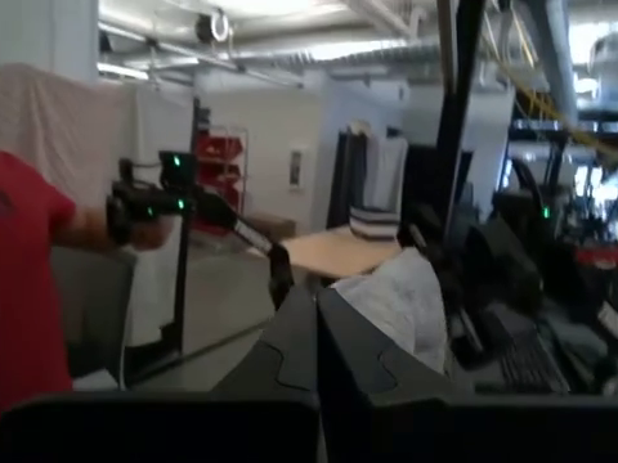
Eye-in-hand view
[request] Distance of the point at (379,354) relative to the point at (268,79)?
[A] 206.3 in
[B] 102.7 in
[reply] [A] 206.3 in
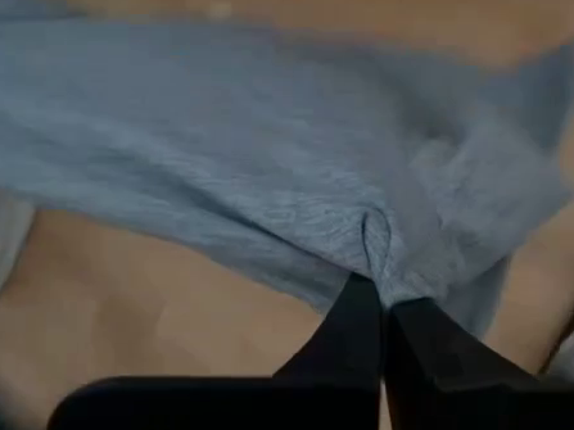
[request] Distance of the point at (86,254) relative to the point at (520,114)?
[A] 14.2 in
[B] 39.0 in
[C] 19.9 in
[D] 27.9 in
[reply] [C] 19.9 in
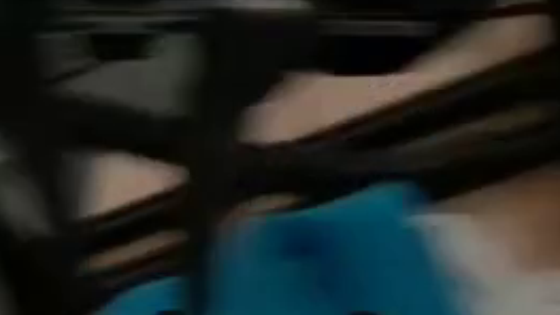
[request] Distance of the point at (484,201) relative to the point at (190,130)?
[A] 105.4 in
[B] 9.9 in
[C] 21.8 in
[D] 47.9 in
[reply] [B] 9.9 in
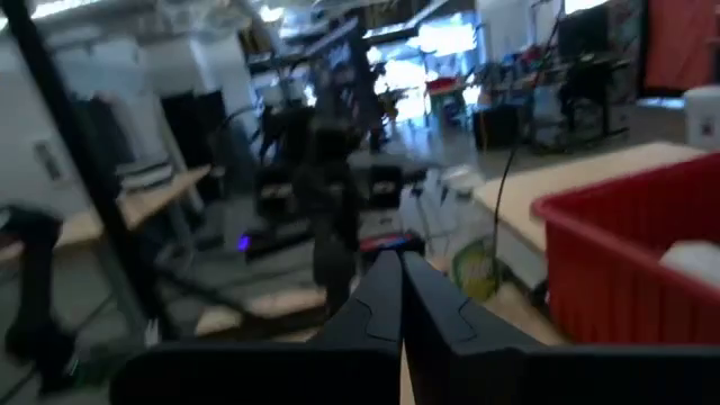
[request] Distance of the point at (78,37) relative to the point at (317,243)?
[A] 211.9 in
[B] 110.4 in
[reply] [A] 211.9 in
